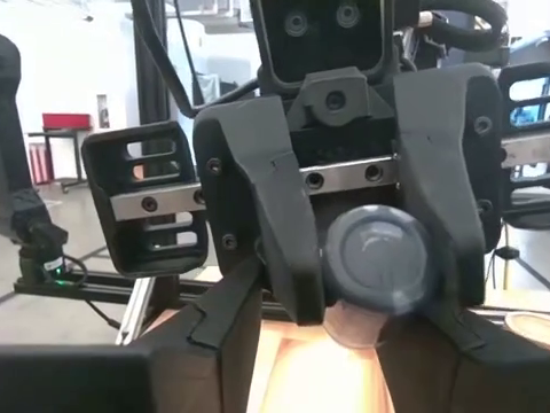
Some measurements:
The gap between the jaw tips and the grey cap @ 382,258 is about 3.5 cm.
